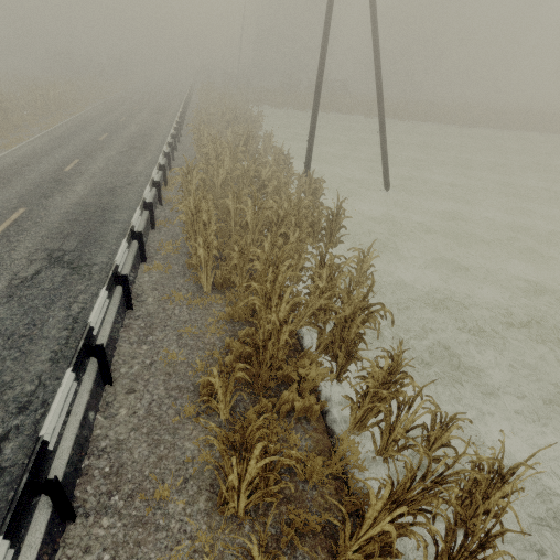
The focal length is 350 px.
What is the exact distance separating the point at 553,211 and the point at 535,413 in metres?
14.0

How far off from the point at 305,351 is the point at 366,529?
3234 millimetres

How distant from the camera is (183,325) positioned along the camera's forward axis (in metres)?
7.08

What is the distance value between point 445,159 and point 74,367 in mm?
26013

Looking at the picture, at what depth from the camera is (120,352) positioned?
6304 mm

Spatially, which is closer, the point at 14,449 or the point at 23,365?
the point at 14,449

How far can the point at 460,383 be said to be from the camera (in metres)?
7.20

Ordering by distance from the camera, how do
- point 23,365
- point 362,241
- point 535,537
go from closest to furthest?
point 535,537, point 23,365, point 362,241

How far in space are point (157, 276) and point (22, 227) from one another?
451cm

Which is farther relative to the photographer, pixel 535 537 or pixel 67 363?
pixel 67 363

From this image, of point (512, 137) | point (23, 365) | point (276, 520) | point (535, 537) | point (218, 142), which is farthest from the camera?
point (512, 137)

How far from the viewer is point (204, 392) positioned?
5410 millimetres

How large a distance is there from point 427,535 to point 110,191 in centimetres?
1300

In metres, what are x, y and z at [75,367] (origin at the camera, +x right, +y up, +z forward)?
(-2.90, -1.24, 4.87)

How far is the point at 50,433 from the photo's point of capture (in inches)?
159

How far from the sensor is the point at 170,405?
5.51 meters

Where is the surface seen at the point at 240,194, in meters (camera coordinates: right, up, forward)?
(-1.15, 2.46, 10.12)

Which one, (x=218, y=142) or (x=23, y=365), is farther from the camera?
(x=218, y=142)

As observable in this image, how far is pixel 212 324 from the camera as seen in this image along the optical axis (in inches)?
284
